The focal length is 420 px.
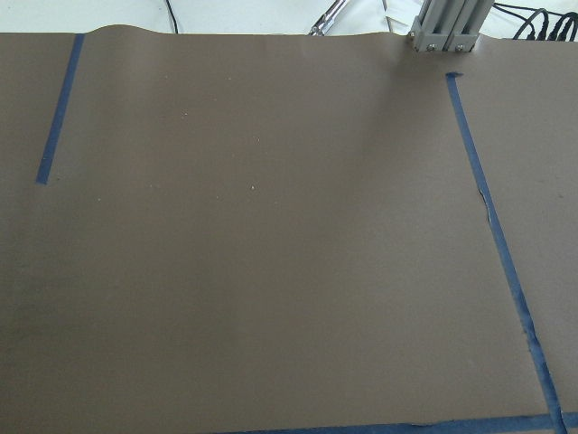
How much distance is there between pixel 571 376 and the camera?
313 mm

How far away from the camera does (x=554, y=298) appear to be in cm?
34.2

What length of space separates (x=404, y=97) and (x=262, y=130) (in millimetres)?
155

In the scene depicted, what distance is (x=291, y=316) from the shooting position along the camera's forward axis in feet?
1.055

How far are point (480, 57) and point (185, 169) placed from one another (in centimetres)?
35.2

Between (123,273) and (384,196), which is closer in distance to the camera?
(123,273)

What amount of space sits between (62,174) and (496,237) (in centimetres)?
38.4

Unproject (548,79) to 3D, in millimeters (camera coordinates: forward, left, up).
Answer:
(466, -288, 156)

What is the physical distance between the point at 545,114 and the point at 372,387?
341mm

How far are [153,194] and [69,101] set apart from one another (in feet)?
0.460

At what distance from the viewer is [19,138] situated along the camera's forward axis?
38.5cm

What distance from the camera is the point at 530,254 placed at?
0.360 m

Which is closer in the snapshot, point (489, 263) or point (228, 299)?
point (228, 299)

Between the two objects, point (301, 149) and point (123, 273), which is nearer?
point (123, 273)

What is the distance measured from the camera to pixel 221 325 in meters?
0.315

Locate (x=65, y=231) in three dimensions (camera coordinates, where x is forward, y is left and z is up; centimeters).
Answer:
(34.4, 18.3, -0.9)

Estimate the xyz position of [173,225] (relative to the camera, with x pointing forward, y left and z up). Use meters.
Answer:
(0.353, 0.097, -0.005)

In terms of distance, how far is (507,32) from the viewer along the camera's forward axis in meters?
0.656

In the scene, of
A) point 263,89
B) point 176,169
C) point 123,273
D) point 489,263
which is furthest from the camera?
point 263,89

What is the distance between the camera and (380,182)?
0.386 m

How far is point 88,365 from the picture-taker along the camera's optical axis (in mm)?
296

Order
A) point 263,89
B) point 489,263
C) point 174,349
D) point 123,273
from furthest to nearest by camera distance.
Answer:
point 263,89
point 489,263
point 123,273
point 174,349

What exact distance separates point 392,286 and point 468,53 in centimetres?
30.3
